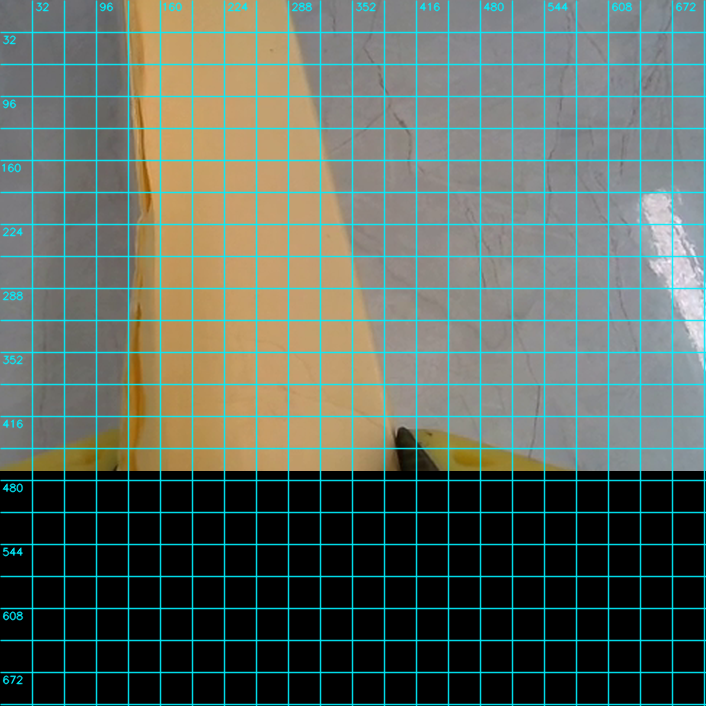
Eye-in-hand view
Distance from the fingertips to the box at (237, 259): 0.04 m.
